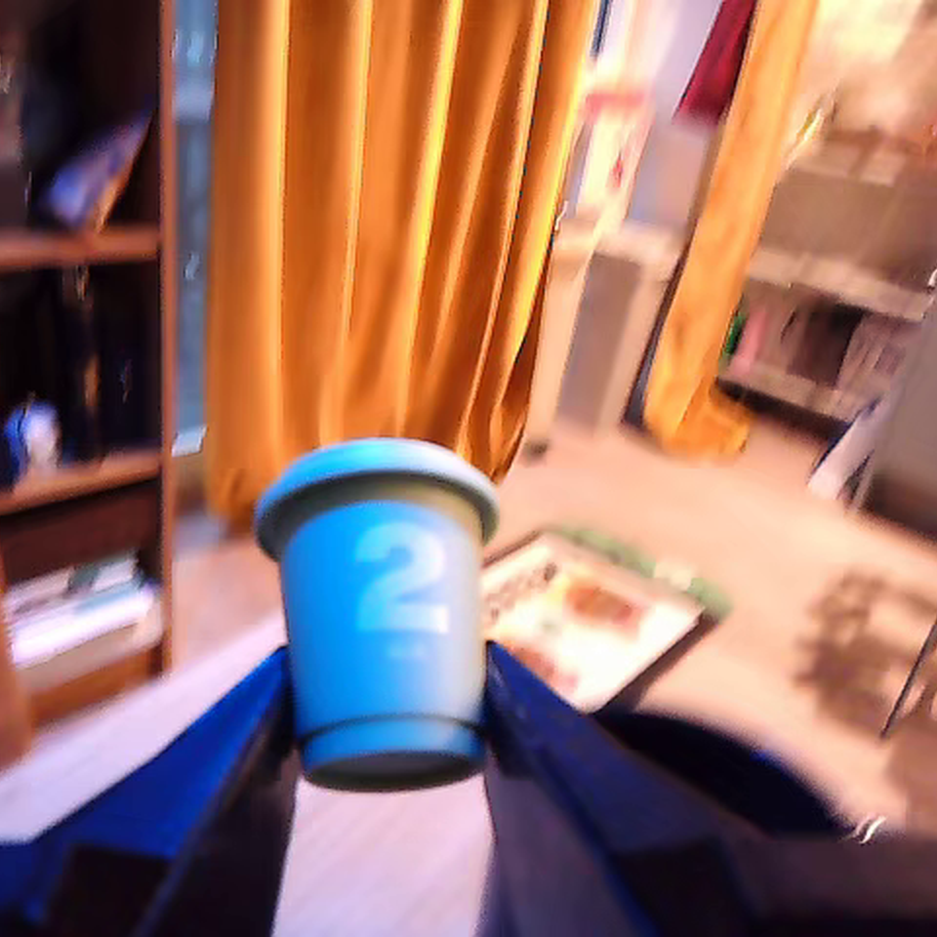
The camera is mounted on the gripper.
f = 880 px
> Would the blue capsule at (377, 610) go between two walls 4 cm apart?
Yep
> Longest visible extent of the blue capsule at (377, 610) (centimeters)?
Approximately 4.7 cm.
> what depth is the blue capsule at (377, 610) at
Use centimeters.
It's about 11.2 cm away.
